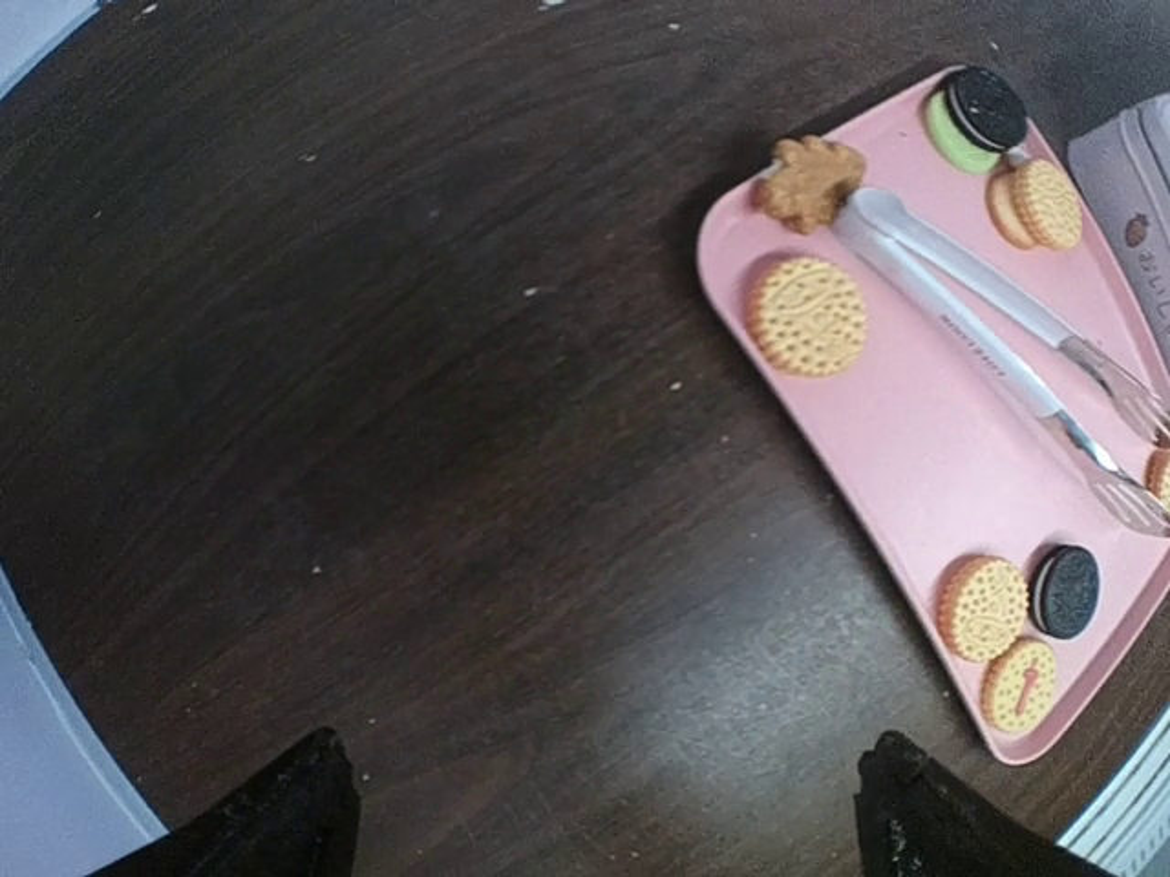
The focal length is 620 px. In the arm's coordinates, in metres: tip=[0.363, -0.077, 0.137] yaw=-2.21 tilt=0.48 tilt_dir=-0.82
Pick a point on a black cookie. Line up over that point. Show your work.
Black cookie: pixel (1066, 583)
Going straight down, the gripper lands at: (576, 617)
Error right in the picture ≈ 0.229 m
Error up in the picture ≈ 0.000 m
Picture right, in the arm's axes = (cos(yaw), sin(yaw)) = (cos(-2.21), sin(-2.21)) = (-0.597, -0.803)
Picture up, in the arm's axes = (-sin(yaw), cos(yaw)) = (0.803, -0.597)
Move = error right · picture right + error up · picture up = 0.229 · (-0.597, -0.803) + 0.000 · (0.803, -0.597) = (-0.137, -0.184) m
Target = tip + move = (0.363, -0.077) + (-0.137, -0.184) = (0.226, -0.261) m
Length of the move = √((-0.137)² + (-0.184)²) = 0.229 m
Lined up already (within 0.02 m)? 0.229 ≥ 0.02, so no
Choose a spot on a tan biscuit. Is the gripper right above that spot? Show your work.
Tan biscuit: pixel (984, 594)
Going straight down, the gripper lands at: (576, 617)
Error right in the picture ≈ 0.174 m
Error up in the picture ≈ -0.001 m
Picture right, in the arm's axes = (cos(yaw), sin(yaw)) = (cos(-2.21), sin(-2.21)) = (-0.597, -0.803)
Picture up, in the arm's axes = (-sin(yaw), cos(yaw)) = (0.803, -0.597)
Move = error right · picture right + error up · picture up = 0.174 · (-0.597, -0.803) + (-0.001) · (0.803, -0.597) = (-0.105, -0.139) m
Target = tip + move = (0.363, -0.077) + (-0.105, -0.139) = (0.258, -0.216) m
Length of the move = √((-0.105)² + (-0.139)²) = 0.174 m
Lined up (within 0.02 m)? 0.174 ≥ 0.02, so no
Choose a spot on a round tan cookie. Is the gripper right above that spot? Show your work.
Round tan cookie: pixel (807, 309)
Going straight down, the gripper lands at: (576, 617)
Error right in the picture ≈ 0.085 m
Error up in the picture ≈ 0.114 m
Picture right, in the arm's axes = (cos(yaw), sin(yaw)) = (cos(-2.21), sin(-2.21)) = (-0.597, -0.803)
Picture up, in the arm's axes = (-sin(yaw), cos(yaw)) = (0.803, -0.597)
Move = error right · picture right + error up · picture up = 0.085 · (-0.597, -0.803) + 0.114 · (0.803, -0.597) = (0.041, -0.136) m
Target = tip + move = (0.363, -0.077) + (0.041, -0.136) = (0.404, -0.213) m
Length of the move = √(0.041² + (-0.136)²) = 0.142 m
Lined up (within 0.02 m)? 0.142 ≥ 0.02, so no
